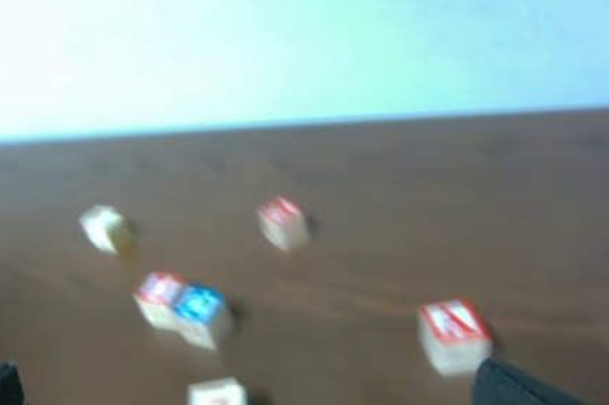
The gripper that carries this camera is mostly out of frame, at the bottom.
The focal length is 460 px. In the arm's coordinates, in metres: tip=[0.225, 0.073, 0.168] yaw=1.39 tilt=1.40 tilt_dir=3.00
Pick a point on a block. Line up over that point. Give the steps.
Block: pixel (455, 338)
Where the gripper would land: below the picture
Offset right in the picture ≈ 0.095 m
Offset up in the picture ≈ 0.129 m
Picture right, in the arm's axes = (cos(yaw), sin(yaw)) = (cos(1.39), sin(1.39)) = (0.180, 0.984)
Picture up, in the arm's axes = (-sin(yaw), cos(yaw)) = (-0.984, 0.180)
Move = offset right * picture right + offset up * picture up = 0.095 * (0.180, 0.984) + 0.129 * (-0.984, 0.180) = (-0.110, 0.117) m
Target = tip + move = (0.225, 0.073) + (-0.110, 0.117) = (0.115, 0.190) m
Length of the move = sqrt((-0.110)^2 + 0.117^2) = 0.161 m
Lined up before moving (within 0.02 m)? 0.161 >= 0.02, so no
